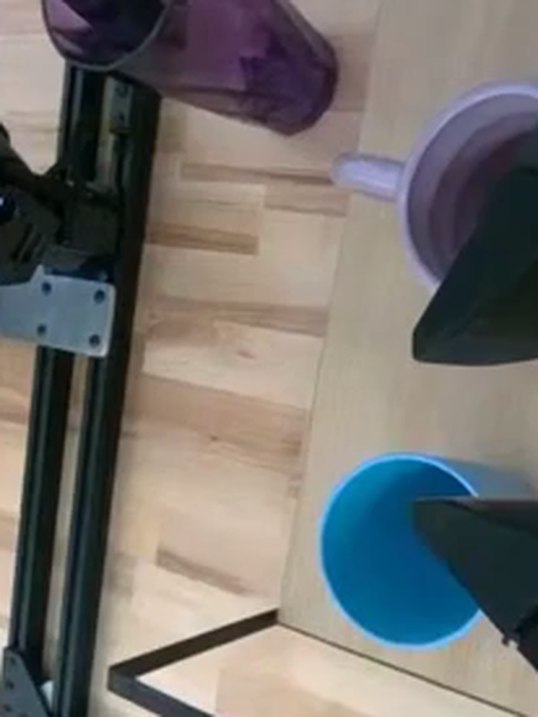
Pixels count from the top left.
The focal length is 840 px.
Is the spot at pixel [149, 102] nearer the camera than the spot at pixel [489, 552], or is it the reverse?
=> The spot at pixel [489, 552].
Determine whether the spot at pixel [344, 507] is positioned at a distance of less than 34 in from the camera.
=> Yes.
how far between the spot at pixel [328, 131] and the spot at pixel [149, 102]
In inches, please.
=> Around 5.5 in.
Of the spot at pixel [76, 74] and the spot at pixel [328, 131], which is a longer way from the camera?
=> The spot at pixel [76, 74].
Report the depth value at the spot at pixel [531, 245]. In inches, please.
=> Around 2.9 in.
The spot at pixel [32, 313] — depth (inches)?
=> Around 24.9 in.
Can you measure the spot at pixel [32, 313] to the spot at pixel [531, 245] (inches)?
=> Around 23.3 in.
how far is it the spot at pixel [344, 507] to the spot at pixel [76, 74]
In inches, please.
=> Around 16.6 in.
